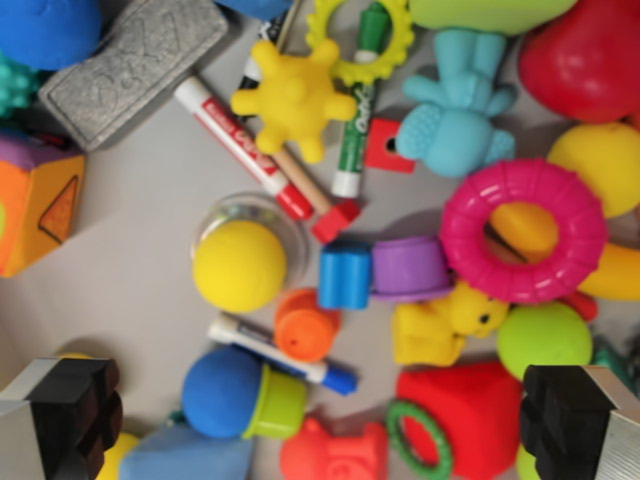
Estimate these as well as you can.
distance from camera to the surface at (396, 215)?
36.9 centimetres
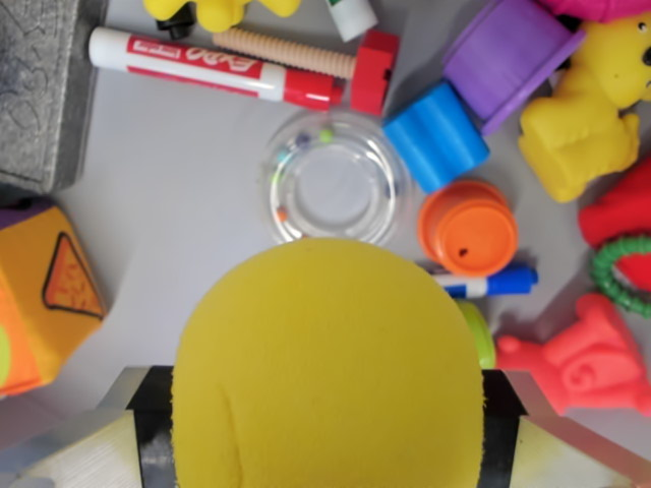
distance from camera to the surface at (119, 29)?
26.3 centimetres
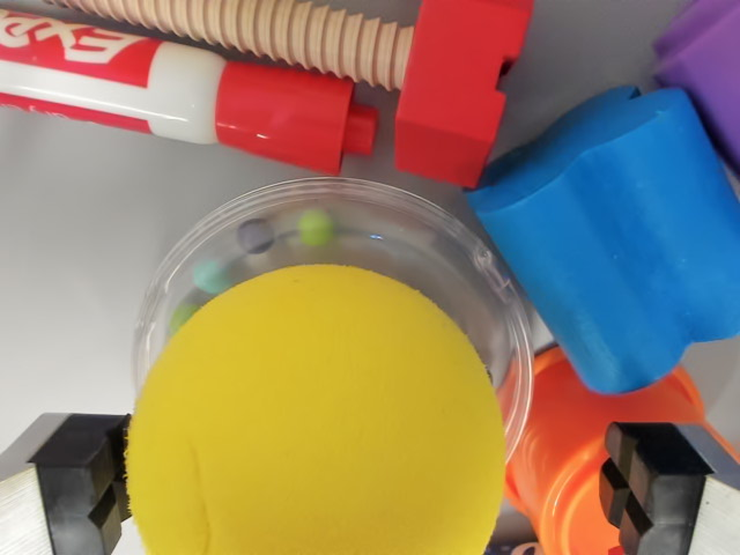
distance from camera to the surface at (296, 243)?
11.9 centimetres
